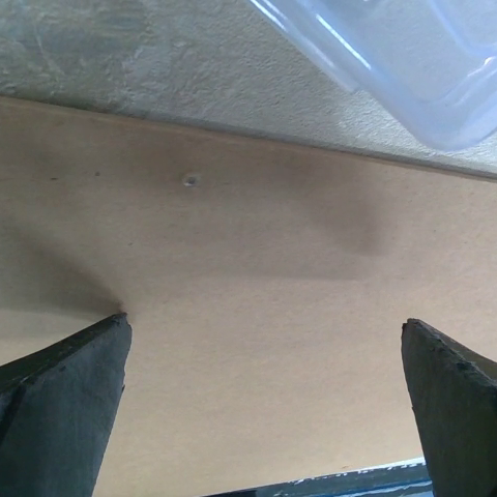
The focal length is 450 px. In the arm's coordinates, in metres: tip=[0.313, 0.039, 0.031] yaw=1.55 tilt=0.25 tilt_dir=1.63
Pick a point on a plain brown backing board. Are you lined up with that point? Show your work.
Plain brown backing board: at (29, 223)
Going straight down, the gripper lands at: (257, 289)
Offset right in the image ≈ -0.058 m
Offset up in the image ≈ 0.046 m
Image right, in the arm's axes = (cos(yaw), sin(yaw)) = (cos(1.55), sin(1.55)) = (0.021, 1.000)
Image up, in the arm's axes = (-sin(yaw), cos(yaw)) = (-1.000, 0.021)
Move = offset right × image right + offset up × image up = -0.058 × (0.021, 1.000) + 0.046 × (-1.000, 0.021) = (-0.047, -0.057) m
Target = tip + move = (0.313, 0.039) + (-0.047, -0.057) = (0.266, -0.018) m
Length of the move = √((-0.047)² + (-0.057)²) = 0.074 m
Lined up (within 0.02 m)? 0.074 ≥ 0.02, so no
